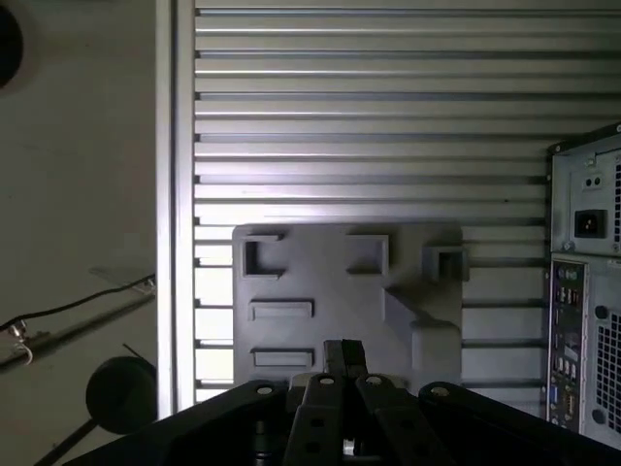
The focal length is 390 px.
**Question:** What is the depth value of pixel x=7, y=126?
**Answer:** 115.7 centimeters

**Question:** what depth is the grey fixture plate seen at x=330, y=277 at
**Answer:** 35.9 centimeters

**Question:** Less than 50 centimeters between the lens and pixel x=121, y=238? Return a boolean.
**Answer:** false

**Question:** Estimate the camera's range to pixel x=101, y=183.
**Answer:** 116.1 centimeters

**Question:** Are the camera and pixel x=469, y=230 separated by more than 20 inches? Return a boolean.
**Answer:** false

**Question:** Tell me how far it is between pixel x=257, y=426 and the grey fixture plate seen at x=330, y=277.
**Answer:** 25.5 centimeters

